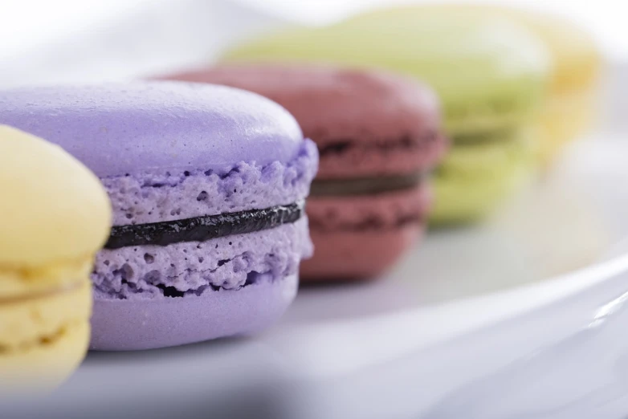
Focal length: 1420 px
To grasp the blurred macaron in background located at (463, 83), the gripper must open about 4.4 centimetres.
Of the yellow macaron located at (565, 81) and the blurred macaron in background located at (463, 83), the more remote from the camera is the yellow macaron.
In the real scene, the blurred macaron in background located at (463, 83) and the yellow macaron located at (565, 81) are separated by 5.2 centimetres, point to point.
